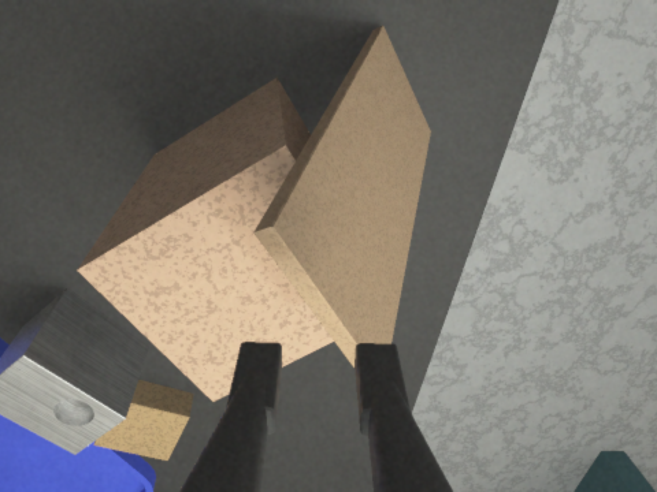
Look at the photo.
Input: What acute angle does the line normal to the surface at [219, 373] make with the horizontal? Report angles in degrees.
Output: 90
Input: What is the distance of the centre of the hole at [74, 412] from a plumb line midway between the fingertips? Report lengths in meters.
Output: 0.230
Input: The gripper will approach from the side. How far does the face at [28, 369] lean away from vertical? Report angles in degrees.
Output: 89
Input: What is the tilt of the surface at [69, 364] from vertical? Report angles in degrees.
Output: 0
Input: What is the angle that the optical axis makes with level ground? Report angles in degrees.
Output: 60
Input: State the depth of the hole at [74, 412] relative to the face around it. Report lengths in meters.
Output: 0.016
